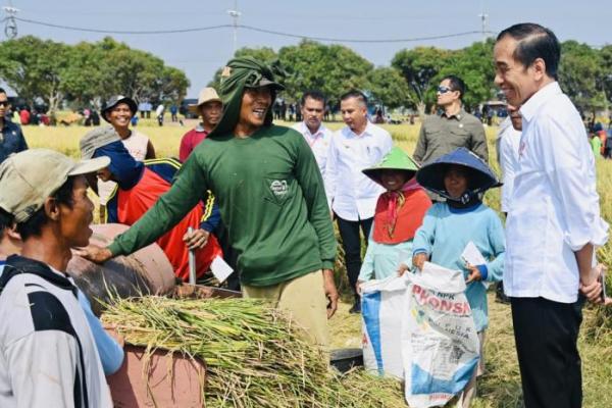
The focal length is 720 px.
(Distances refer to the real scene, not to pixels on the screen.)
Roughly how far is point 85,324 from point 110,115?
4365 millimetres

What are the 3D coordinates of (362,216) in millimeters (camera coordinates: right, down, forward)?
(478, 108, 6043)

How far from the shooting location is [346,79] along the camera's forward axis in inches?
2822

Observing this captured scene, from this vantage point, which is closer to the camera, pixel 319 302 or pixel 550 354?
pixel 550 354

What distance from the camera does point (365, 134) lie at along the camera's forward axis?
6.10m

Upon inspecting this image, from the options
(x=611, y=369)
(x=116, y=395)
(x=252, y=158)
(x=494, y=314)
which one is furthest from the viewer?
(x=494, y=314)

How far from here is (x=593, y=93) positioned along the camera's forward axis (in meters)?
57.5

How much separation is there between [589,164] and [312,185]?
1283 millimetres

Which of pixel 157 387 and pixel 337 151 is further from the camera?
pixel 337 151

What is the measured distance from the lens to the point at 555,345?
278 cm

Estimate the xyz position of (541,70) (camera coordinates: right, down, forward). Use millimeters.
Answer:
(908, -514, 2762)

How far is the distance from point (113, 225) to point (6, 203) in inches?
72.7

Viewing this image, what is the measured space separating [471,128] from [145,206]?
323 cm

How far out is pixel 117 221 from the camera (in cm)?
437

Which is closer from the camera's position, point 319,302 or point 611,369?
point 319,302

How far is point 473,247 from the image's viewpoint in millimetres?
3762

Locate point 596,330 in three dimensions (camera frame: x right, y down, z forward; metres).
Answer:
(2.12, 0.93, 5.22)

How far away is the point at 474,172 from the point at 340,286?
3.20 metres

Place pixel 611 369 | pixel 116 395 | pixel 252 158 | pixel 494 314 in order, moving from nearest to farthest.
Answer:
pixel 116 395, pixel 252 158, pixel 611 369, pixel 494 314

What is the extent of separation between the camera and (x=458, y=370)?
379 cm

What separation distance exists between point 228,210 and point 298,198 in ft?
1.09

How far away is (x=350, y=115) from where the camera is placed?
6.02m

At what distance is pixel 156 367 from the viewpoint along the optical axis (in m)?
2.48
